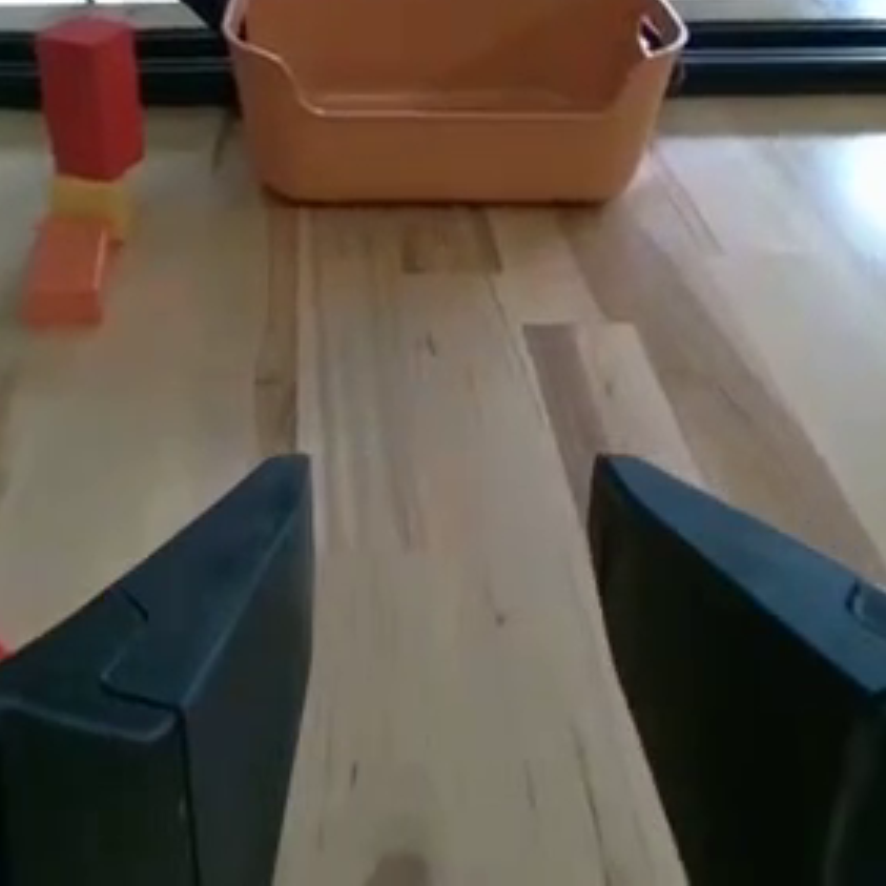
If someone subtracted the length of the orange tray located at (452,77) from the length of the red block located at (93,115) and got a positive number, did they make an error?
Answer:
yes
Suppose a life-size photo of the red block located at (93,115) is scaled to the real-world size of the orange tray located at (452,77). Does it get enlarged?
Answer:
yes
